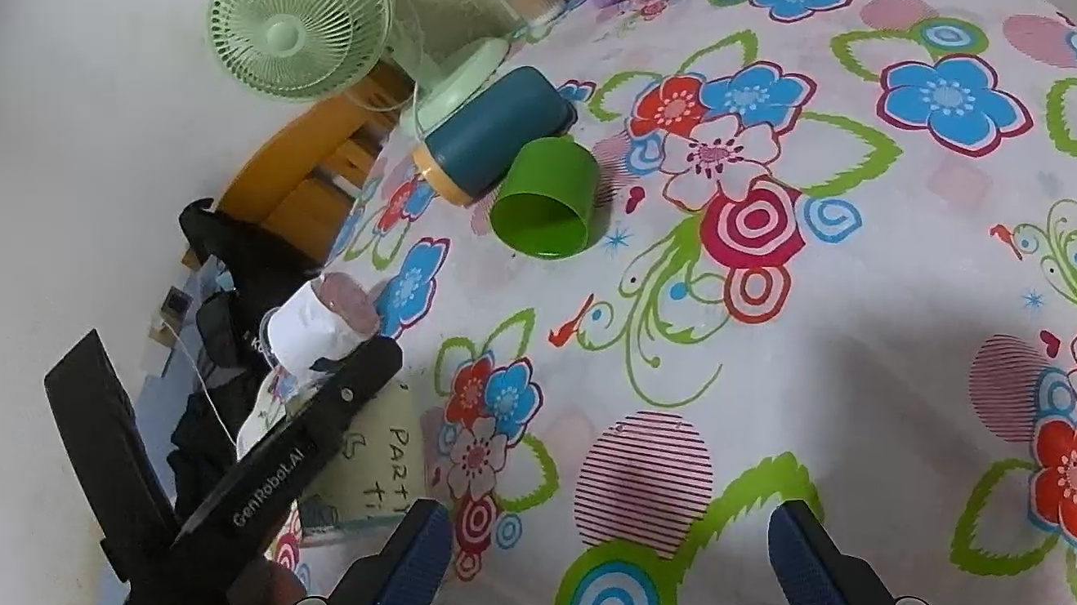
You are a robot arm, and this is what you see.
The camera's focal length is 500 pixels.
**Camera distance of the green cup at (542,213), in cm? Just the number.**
27.3

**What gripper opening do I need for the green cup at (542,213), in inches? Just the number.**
1.9

